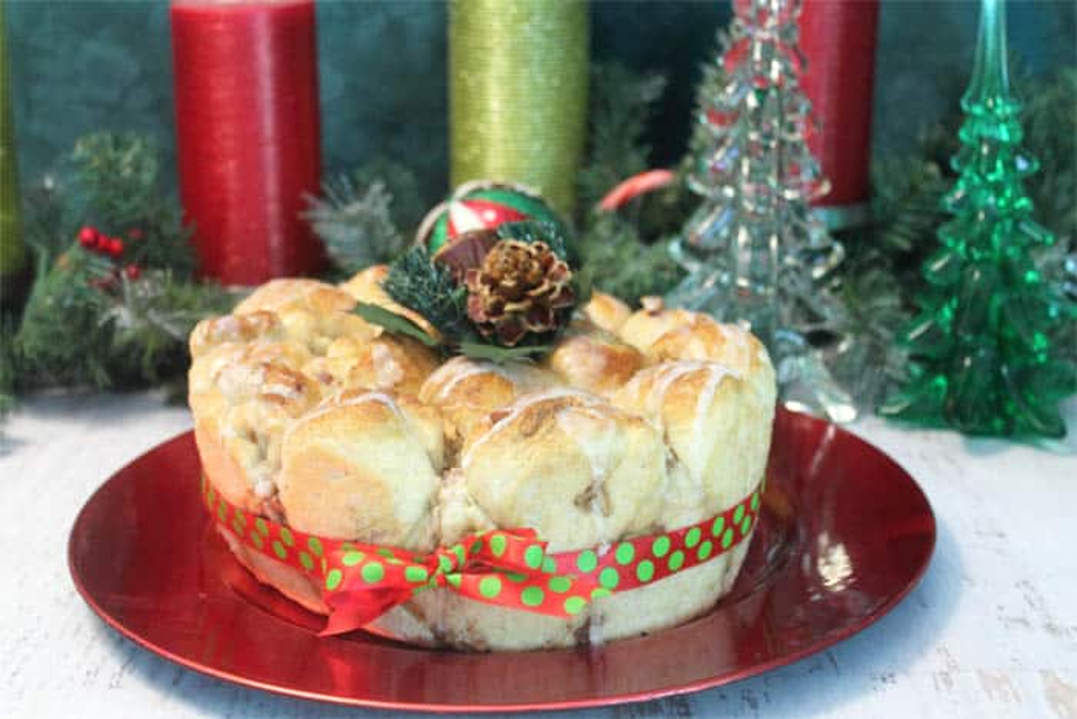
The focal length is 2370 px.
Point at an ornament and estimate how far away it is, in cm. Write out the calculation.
Location: (485, 291)
Edge pixels: (356, 310), (586, 282)
Apparent size = sqrt((586 - 356)**2 + (310 - 282)**2) = 232 px
True size ~ 8.6 cm
Distance from the camera = focal length * true size / apparent size = 2370 * 8.6 / 232 = 87.9 cm
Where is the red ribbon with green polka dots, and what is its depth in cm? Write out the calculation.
Location: (483, 565)
Edge pixels: (225, 528), (746, 538)
Apparent size = sqrt((746 - 225)**2 + (538 - 528)**2) = 521 px
True size ~ 17.5 cm
Distance from the camera = focal length * true size / apparent size = 2370 * 17.5 / 521 = 79.6 cm
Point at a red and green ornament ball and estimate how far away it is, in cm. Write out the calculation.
Location: (482, 213)
Edge pixels: (420, 225), (545, 200)
Apparent size = sqrt((545 - 420)**2 + (225 - 200)**2) = 127 px
True size ~ 5.7 cm
Distance from the camera = focal length * true size / apparent size = 2370 * 5.7 / 127 = 106.4 cm
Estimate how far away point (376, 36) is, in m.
1.274
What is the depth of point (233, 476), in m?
0.837
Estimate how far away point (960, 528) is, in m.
0.945
